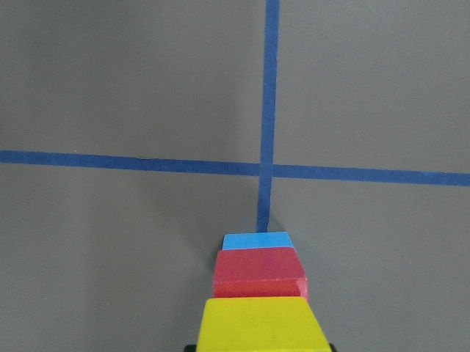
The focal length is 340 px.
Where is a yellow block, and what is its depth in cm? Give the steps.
Position in the image: (253, 324)
Opposite edges: (201, 324), (318, 324)
Size in the image = 318 - 201 = 117 px
Real size ~ 5.2 cm
Distance from the camera = focal length * real size / size in the image = 340 * 5.2 / 117 = 15.1 cm
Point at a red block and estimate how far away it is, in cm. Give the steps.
Position in the image: (258, 271)
Opposite edges: (215, 271), (305, 273)
Size in the image = sqrt((305 - 215)**2 + (273 - 271)**2) = 90 px
Real size ~ 5.1 cm
Distance from the camera = focal length * real size / size in the image = 340 * 5.1 / 90 = 19.3 cm
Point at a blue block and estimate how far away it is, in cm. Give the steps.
Position in the image: (261, 240)
Opposite edges: (223, 241), (289, 239)
Size in the image = sqrt((289 - 223)**2 + (241 - 239)**2) = 66 px
Real size ~ 4.9 cm
Distance from the camera = focal length * real size / size in the image = 340 * 4.9 / 66 = 25.2 cm
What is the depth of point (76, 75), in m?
0.258
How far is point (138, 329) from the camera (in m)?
0.285
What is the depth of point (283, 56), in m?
0.254
